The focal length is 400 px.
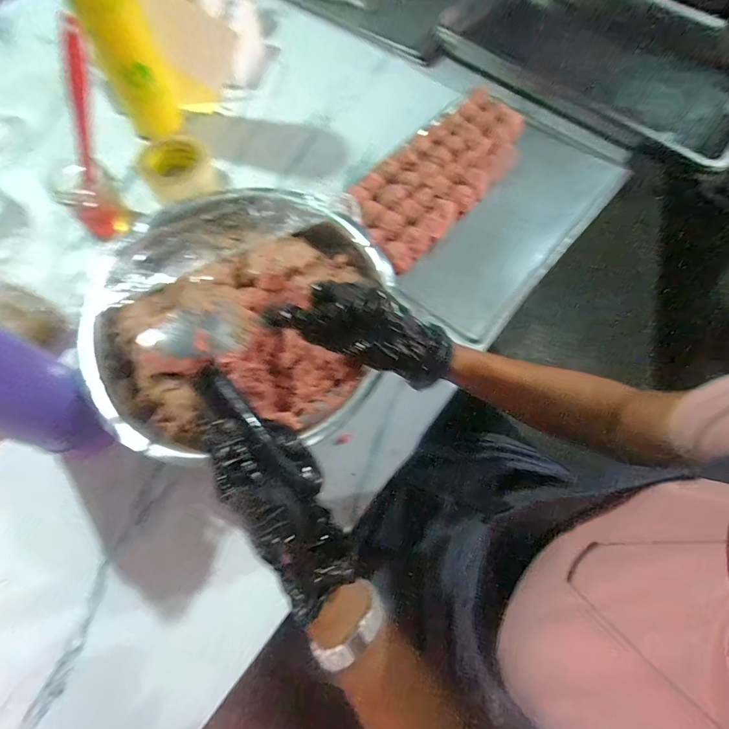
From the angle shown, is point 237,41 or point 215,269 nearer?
point 215,269

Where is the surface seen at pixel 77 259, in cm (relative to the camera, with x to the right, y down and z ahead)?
(-41.5, -15.1, 57.6)

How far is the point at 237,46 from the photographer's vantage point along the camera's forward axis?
2.279 feet

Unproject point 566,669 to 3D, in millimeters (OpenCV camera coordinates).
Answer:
(108, 163, 212)

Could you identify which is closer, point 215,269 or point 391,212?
point 215,269

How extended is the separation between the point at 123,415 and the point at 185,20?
67.1 cm

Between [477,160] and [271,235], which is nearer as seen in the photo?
[271,235]

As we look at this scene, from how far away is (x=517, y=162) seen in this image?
27.27 inches

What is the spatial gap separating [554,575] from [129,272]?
0.51 m

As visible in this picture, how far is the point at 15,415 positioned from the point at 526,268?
0.66 meters

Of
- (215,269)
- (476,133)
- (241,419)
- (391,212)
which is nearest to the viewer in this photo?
(241,419)

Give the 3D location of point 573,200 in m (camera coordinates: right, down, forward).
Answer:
(0.357, -0.280, 0.678)

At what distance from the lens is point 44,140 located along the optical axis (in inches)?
28.36

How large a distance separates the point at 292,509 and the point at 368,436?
0.24 m

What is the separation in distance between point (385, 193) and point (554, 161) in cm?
33.3

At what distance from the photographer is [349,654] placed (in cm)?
26.4

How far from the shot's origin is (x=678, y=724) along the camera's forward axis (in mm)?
158

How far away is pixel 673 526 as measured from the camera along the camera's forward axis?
0.22 meters

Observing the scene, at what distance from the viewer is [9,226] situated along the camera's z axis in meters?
0.57

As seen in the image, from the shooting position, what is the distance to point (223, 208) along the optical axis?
0.50 meters

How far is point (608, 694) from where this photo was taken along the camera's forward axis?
185 millimetres

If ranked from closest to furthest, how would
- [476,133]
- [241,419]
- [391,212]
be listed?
[241,419] < [391,212] < [476,133]

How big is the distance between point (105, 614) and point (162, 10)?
0.87 meters
